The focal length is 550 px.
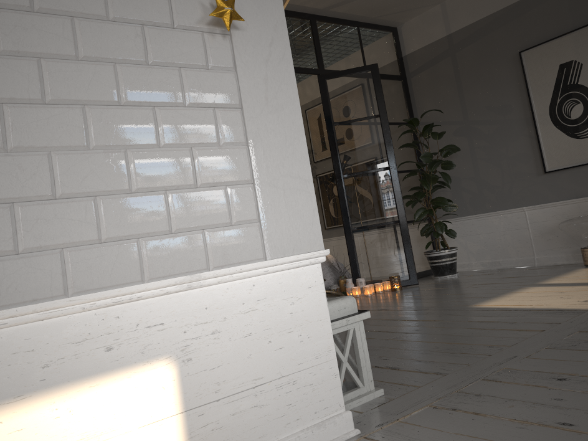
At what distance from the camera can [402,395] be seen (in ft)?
7.02

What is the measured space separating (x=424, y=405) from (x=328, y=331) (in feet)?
1.54

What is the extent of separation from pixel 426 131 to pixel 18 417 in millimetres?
5129

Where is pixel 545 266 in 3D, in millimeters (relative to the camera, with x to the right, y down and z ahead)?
(2424, 446, 5324)

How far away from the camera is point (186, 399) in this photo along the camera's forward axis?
1.51 metres

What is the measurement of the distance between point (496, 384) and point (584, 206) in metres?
3.65

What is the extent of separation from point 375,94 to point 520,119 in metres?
1.48

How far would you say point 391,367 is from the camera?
2.56 metres

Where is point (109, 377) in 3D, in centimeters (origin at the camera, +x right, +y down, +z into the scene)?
(-46, 38, 140)

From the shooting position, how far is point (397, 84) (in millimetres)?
6448

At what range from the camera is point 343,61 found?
5.96 metres

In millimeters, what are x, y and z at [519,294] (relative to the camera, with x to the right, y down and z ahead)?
(1621, 529, 3991)

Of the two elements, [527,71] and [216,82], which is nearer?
[216,82]

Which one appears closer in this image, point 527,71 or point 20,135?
point 20,135

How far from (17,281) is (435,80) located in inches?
225

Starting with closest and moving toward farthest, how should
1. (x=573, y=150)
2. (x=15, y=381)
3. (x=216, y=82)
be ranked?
1. (x=15, y=381)
2. (x=216, y=82)
3. (x=573, y=150)

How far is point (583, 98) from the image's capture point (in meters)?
4.93

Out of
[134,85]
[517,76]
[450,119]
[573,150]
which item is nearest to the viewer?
[134,85]

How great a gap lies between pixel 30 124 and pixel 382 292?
4.45 meters

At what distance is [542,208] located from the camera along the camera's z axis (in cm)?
539

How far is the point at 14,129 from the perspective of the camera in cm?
131

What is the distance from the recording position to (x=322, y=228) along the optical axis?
812cm

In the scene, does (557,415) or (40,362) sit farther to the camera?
(557,415)
